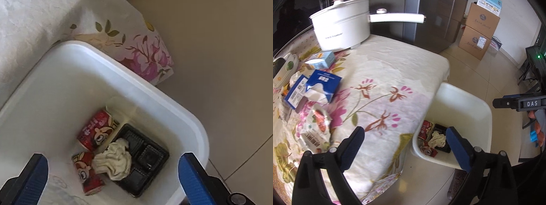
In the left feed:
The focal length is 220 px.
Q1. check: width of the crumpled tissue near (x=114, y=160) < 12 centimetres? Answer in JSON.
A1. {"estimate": true}

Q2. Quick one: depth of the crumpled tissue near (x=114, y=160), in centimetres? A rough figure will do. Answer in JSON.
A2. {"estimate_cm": 42}

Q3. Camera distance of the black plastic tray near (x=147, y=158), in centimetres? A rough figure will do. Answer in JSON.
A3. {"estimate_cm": 42}

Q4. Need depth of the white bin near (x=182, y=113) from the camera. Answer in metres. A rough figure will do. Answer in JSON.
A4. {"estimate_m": 0.20}

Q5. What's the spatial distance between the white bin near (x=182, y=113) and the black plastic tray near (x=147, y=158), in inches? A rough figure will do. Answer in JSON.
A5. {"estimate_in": 9}

